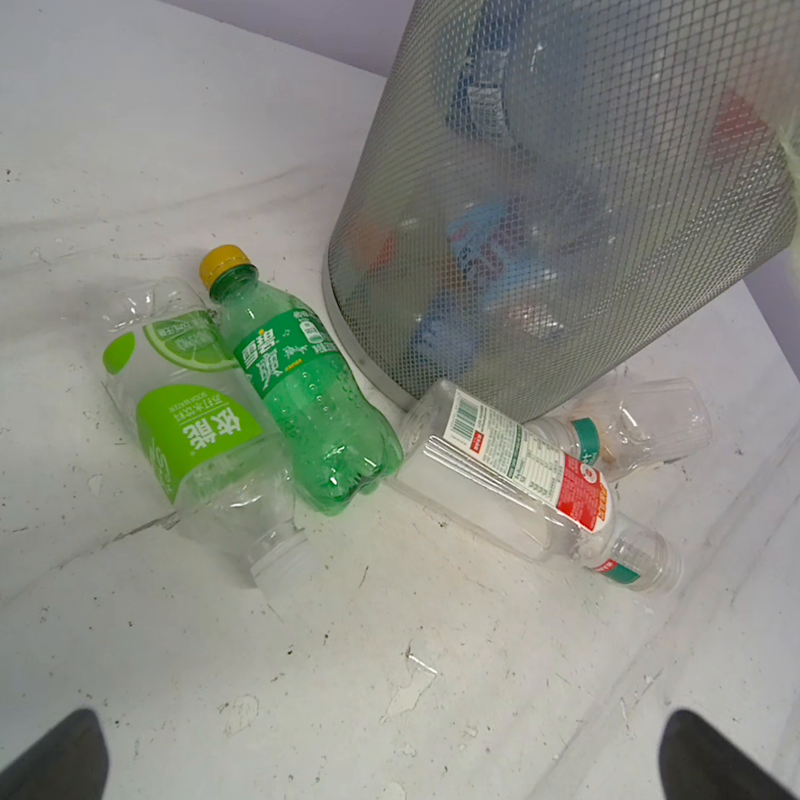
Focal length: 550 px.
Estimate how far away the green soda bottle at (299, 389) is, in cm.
31.1
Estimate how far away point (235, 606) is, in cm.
28.4
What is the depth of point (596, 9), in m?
0.194
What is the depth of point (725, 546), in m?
0.471
